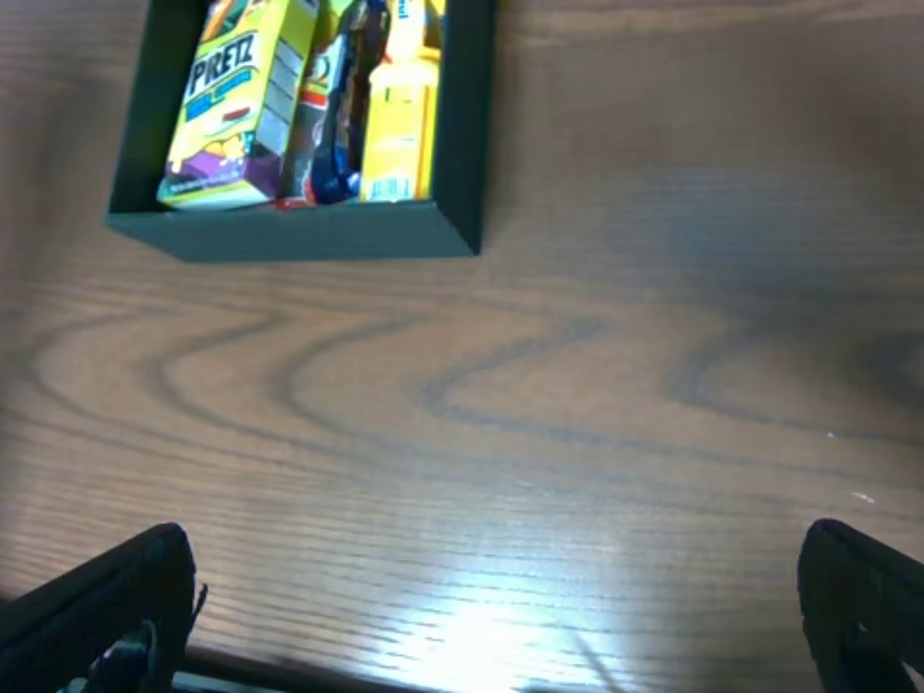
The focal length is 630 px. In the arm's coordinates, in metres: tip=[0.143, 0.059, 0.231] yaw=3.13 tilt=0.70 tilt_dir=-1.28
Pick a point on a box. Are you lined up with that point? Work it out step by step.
Box: at (422, 228)
Going straight down, the gripper lands at: (601, 516)
Error right in the image ≈ -0.088 m
Error up in the image ≈ 0.150 m
Image right, in the arm's axes = (cos(yaw), sin(yaw)) = (cos(3.13), sin(3.13)) = (-1.000, 0.012)
Image up, in the arm's axes = (-sin(yaw), cos(yaw)) = (-0.012, -1.000)
Move = error right × image right + error up × image up = -0.088 × (-1.000, 0.012) + 0.150 × (-0.012, -1.000) = (0.086, -0.151) m
New position = tip + move = (0.143, 0.059) + (0.086, -0.151) = (0.229, -0.092) m
Distance to move = √(0.086² + (-0.151)²) = 0.174 m
Lined up (within 0.02 m)? 0.174 ≥ 0.02, so no
